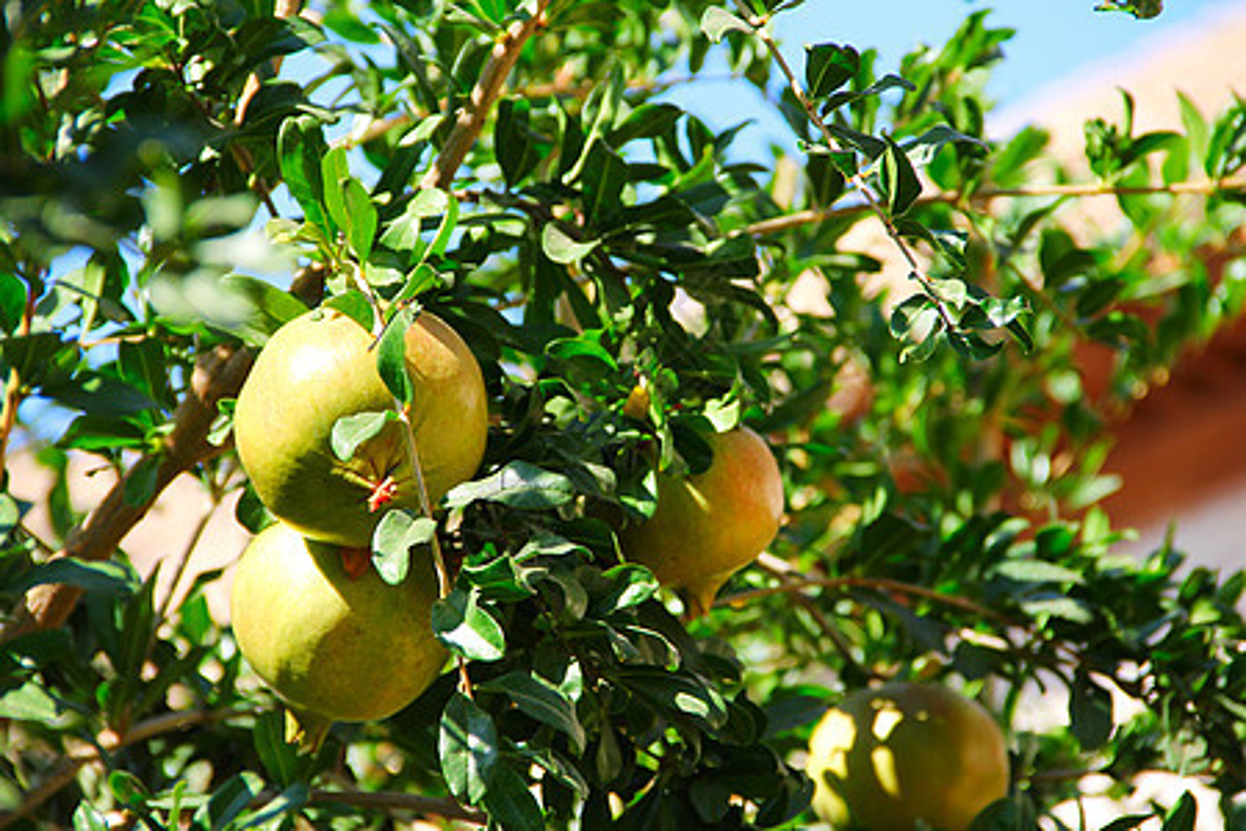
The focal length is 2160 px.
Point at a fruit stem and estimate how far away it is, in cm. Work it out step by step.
Position in the image: (433, 541)
Opposite edges: (397, 400), (469, 696)
Size in pixels = sqrt((469 - 397)^2 + (696 - 400)^2) = 305 px
Physical size ≈ 9.4 cm
Depth = focal length * physical size / size in pixels = 2160 * 9.4 / 305 = 66.6 cm
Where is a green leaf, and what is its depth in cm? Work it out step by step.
Position in the image: (516, 488)
Opposite edges: (447, 494), (571, 486)
Size in pixels = sqrt((571 - 447)^2 + (494 - 486)^2) = 124 px
Physical size ≈ 3.9 cm
Depth = focal length * physical size / size in pixels = 2160 * 3.9 / 124 = 67.9 cm
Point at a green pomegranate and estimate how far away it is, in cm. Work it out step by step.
Position in the image: (353, 386)
Opposite edges: (239, 452), (485, 394)
Size in pixels = sqrt((485 - 239)^2 + (452 - 394)^2) = 253 px
Physical size ≈ 7.9 cm
Depth = focal length * physical size / size in pixels = 2160 * 7.9 / 253 = 67.4 cm
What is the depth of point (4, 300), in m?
0.79
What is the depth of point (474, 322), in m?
0.76
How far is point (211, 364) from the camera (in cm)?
81.6
